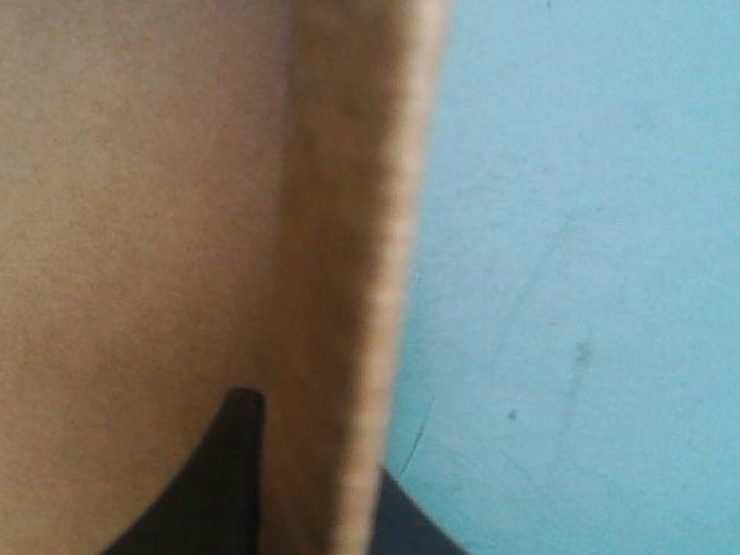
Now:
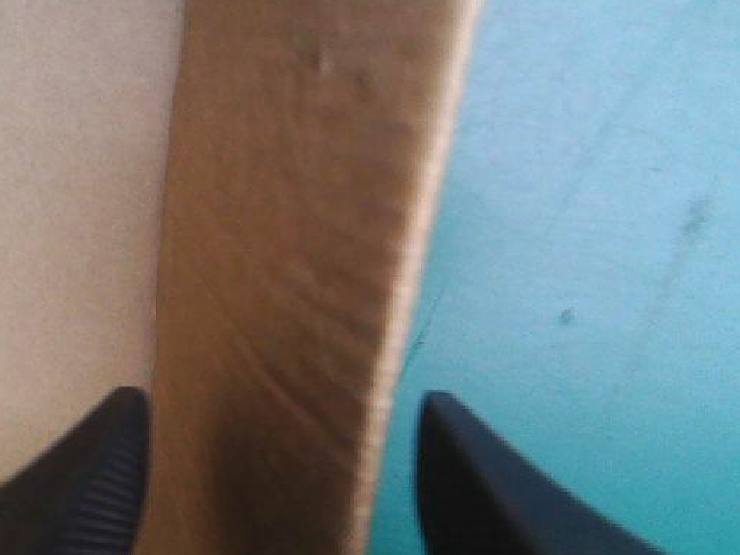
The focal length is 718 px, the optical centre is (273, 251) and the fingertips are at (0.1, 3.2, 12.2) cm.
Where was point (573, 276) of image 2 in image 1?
[512, 389]
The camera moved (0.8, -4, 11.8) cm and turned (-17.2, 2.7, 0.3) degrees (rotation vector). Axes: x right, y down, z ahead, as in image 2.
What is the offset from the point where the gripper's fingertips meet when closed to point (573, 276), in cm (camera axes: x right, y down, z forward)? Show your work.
Same point in image 1: (512, 389)
Lens distortion: small
With the camera's turn undone = (512, 389) rotated by (17.2, -2.7, -0.3) degrees = (472, 170)
Disparity in y = 170 - 276 = -106 px
Pixels from centre = 170 - 251 = -81 px
Depth = (focal length × move down - pixels from centre × move ahead) / disparity = (718 × (-4) - (-81) × 11.8) / (-106) = (-2872 - (-955.8)) / (-106) = -1916.2 / (-106) = 18.1 cm
Right of the camera = (x - centre x) × depth / focal length = (573 - 273) × 18.1 / 718 = 7.6 cm
Down from the camera = (y - centre y) × depth / focal length = (276 - 251) × 18.1 / 718 = 0.6 cm
From the fingertips = (right, down, depth) - fingertips = (7.6, 0.6, 18.1) - (0.1, 3.2, 12.2) = (7.5, -2.6, 5.9) cm
Would the fingertips close on that exact spot? no
